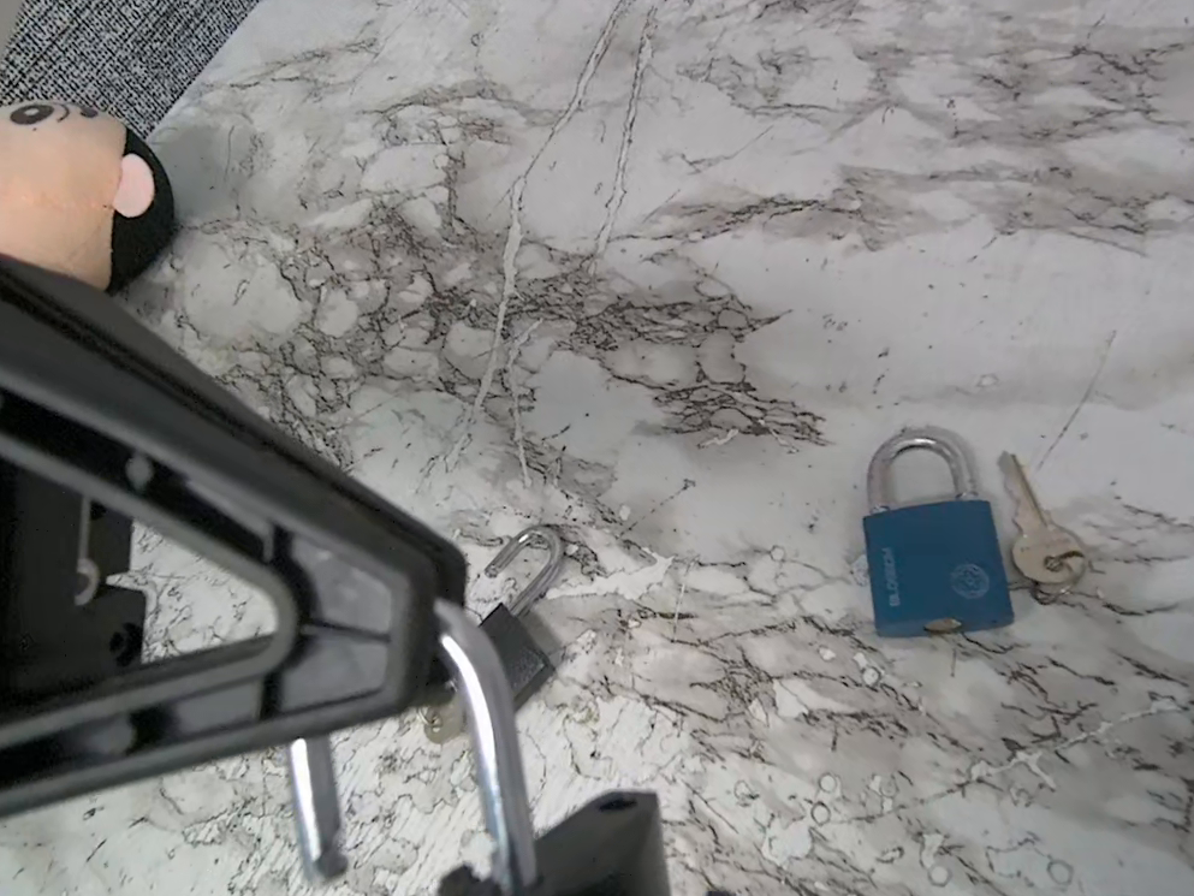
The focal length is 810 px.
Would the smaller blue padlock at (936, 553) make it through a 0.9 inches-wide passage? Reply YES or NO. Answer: NO
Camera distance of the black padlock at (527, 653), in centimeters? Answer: 27.6
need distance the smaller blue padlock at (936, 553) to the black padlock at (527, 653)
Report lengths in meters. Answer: 0.135
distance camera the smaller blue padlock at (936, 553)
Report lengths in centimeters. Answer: 23.7
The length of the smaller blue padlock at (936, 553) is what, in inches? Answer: 2.5
